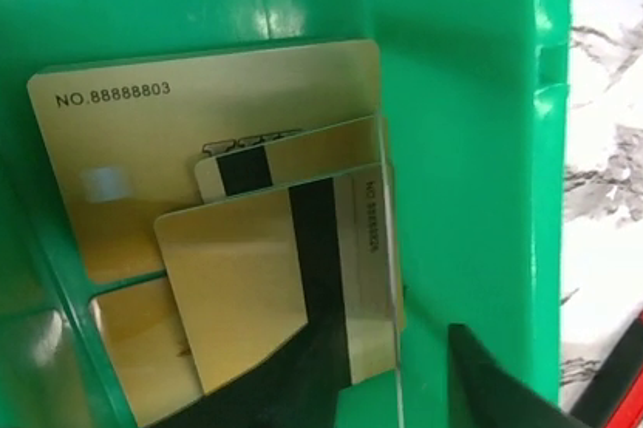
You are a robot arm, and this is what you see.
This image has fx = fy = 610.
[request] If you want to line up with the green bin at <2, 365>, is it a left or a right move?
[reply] Left, as far as I can tell.
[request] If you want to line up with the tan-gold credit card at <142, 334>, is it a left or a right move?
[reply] Left, as far as I can tell.
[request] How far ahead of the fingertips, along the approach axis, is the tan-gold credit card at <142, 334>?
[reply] 0.6 in more.
